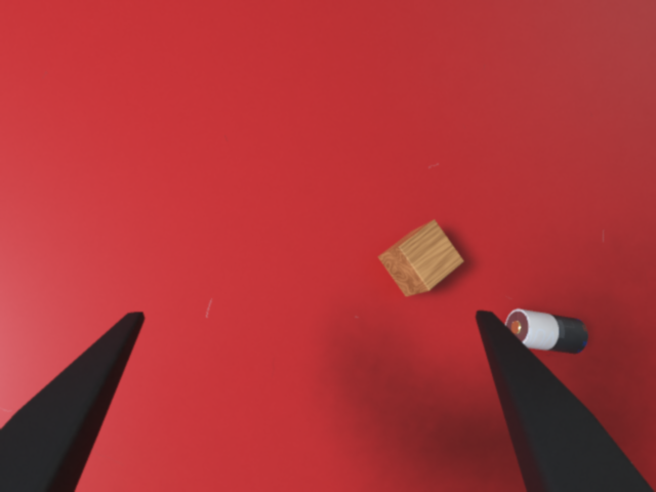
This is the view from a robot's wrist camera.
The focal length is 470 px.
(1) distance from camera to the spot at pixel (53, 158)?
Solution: 10.9in.
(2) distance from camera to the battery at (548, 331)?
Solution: 12.8in.
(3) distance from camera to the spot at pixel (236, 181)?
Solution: 12.1in.
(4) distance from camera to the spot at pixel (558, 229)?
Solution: 14.9in.
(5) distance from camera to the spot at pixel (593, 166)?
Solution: 16.0in.
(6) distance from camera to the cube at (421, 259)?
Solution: 11.7in.
